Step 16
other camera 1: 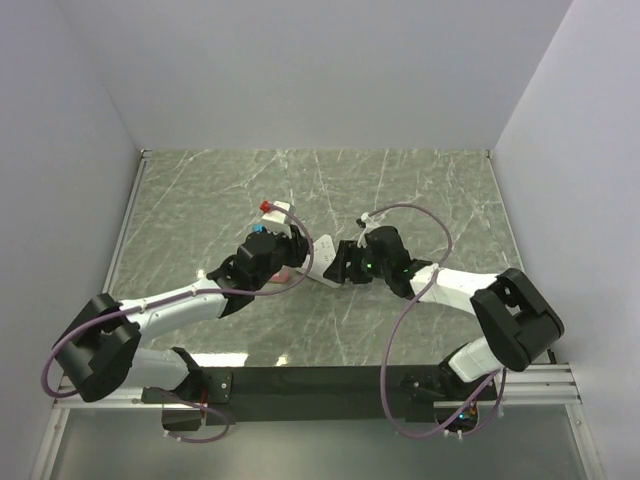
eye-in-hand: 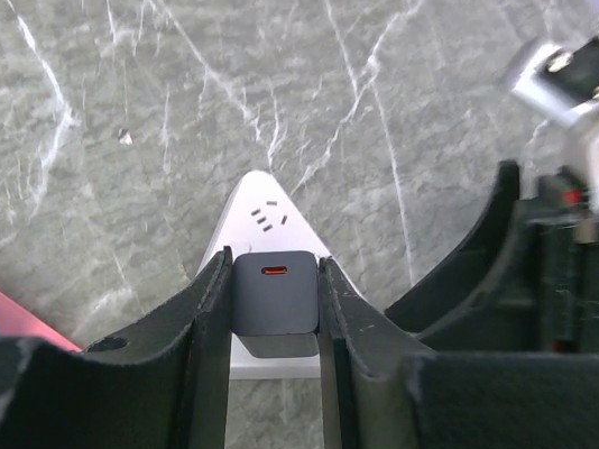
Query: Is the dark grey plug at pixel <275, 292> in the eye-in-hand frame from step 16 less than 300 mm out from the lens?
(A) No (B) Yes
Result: B
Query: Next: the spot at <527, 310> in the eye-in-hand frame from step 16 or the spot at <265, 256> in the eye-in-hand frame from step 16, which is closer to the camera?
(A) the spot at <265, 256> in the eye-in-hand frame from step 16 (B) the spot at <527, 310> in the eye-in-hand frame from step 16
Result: A
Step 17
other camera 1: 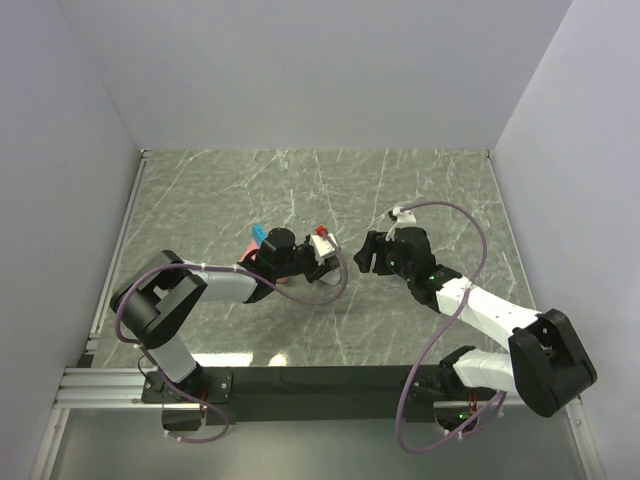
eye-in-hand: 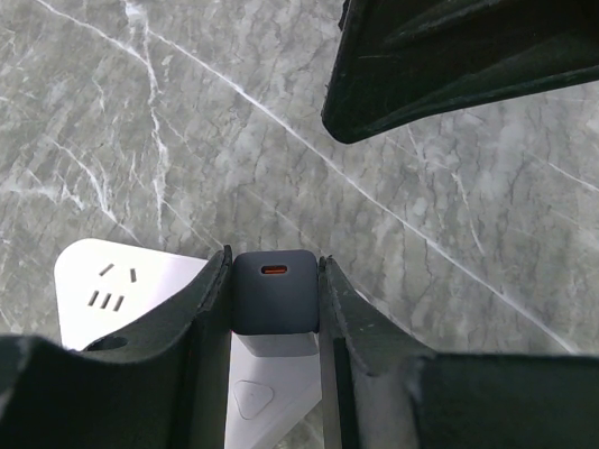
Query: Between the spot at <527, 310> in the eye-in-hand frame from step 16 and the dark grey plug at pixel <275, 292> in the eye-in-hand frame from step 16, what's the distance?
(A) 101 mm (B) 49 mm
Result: A
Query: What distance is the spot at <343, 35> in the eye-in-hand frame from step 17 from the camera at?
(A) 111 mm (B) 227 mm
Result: A
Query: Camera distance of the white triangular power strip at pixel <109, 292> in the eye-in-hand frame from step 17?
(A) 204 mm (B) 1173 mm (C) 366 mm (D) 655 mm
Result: A
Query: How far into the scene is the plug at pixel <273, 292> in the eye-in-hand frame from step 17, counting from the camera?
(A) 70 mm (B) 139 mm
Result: B
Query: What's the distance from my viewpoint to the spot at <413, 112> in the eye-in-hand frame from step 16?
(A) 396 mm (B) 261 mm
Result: A
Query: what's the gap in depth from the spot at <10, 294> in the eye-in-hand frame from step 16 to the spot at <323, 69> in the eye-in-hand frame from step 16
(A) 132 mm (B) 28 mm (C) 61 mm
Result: A
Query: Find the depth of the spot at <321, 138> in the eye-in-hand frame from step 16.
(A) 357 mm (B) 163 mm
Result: A
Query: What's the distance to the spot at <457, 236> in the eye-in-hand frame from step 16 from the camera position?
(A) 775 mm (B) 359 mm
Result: B
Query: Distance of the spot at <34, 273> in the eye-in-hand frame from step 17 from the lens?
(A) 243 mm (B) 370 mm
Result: A
